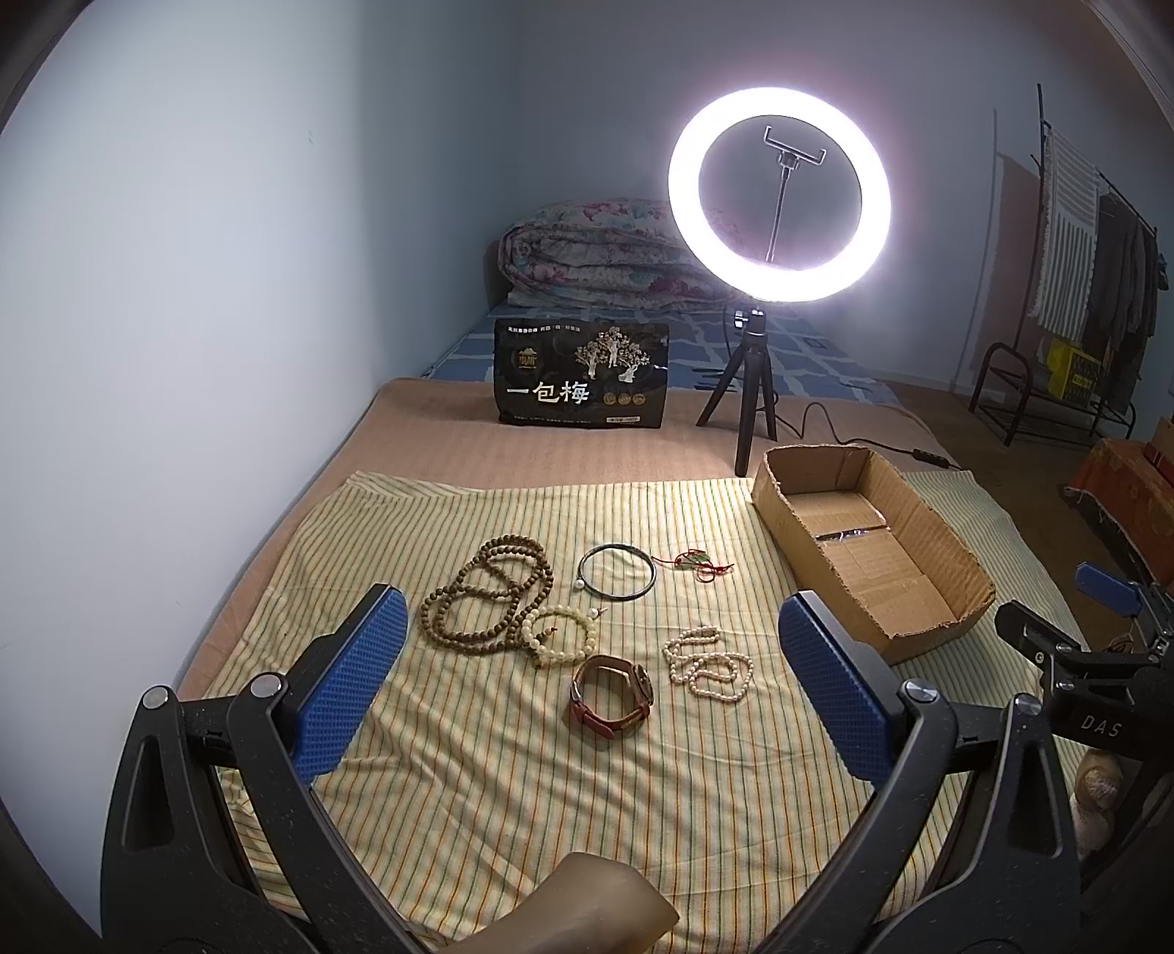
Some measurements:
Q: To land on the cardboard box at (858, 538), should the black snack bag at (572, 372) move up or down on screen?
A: down
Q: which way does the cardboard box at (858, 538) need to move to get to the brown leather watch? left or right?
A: left
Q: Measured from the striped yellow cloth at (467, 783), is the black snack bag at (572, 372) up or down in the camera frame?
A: up
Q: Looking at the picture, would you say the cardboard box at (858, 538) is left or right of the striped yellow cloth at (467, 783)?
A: right
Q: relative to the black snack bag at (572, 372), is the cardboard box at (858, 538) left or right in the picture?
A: right
